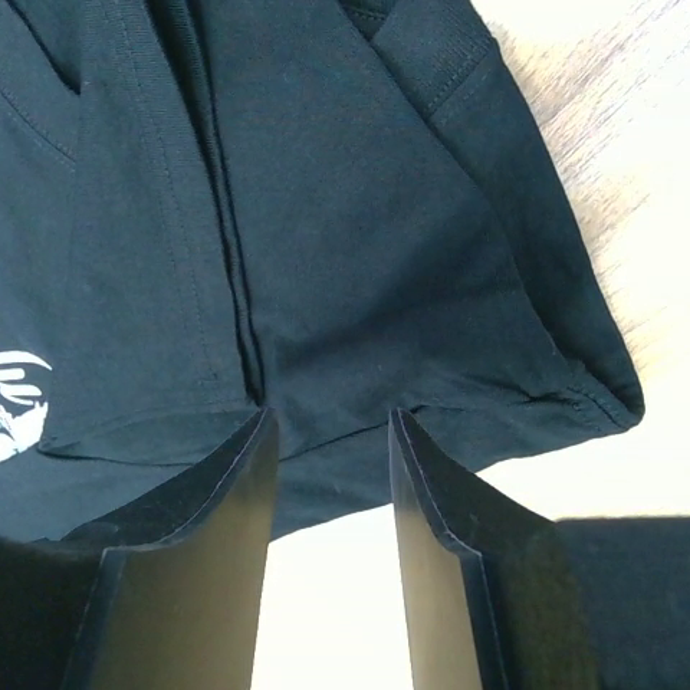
Give the distance from the end effector fingertips to the black cloth @ <322, 216>.
A. 1.9 centimeters B. 6.9 centimeters C. 3.6 centimeters D. 1.0 centimeters
B
